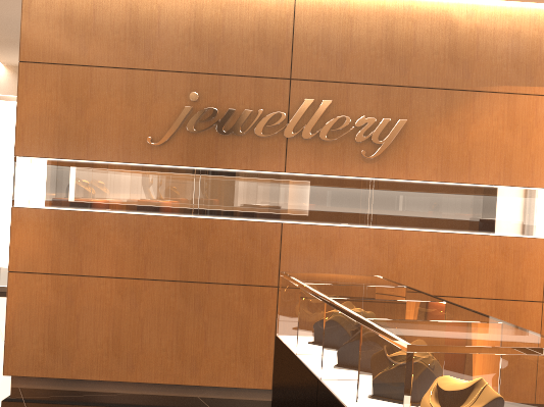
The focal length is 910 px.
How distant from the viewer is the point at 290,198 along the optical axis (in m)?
7.25

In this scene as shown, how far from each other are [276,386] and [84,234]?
8.98 feet

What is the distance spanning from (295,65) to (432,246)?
5.95 ft

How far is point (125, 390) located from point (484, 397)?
494 centimetres

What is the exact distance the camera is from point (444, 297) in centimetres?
721

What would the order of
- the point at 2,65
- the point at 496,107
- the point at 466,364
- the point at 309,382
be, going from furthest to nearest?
the point at 2,65 → the point at 496,107 → the point at 309,382 → the point at 466,364

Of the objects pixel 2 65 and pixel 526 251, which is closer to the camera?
pixel 526 251

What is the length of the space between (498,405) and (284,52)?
4786mm

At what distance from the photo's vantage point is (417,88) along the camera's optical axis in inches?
284

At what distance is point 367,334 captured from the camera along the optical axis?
130 inches

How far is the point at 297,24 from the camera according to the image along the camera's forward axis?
23.7 feet

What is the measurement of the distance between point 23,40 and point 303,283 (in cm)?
379

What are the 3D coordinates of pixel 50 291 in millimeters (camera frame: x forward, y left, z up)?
(7319, 1755, -700)

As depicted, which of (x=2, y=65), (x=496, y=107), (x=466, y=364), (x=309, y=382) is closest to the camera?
(x=466, y=364)

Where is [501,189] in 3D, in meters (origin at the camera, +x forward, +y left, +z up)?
(7.19, -1.85, 0.12)

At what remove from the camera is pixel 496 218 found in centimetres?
720

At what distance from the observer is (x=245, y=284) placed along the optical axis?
727 centimetres

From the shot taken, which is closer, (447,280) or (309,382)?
(309,382)

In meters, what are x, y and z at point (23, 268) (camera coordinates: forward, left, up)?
(7.33, 1.96, -0.52)

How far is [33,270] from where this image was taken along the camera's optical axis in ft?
24.0

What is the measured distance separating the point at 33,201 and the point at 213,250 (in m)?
1.48

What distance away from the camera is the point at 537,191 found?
718 centimetres

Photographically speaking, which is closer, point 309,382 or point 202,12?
point 309,382
